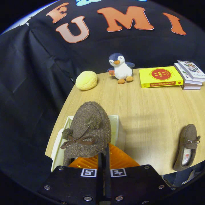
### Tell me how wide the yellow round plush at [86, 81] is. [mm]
149

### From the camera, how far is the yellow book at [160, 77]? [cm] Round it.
46

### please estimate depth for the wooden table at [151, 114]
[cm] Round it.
41

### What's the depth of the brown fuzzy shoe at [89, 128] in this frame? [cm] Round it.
13

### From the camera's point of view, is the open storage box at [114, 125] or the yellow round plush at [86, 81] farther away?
yellow round plush

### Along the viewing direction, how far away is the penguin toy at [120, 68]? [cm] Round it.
55

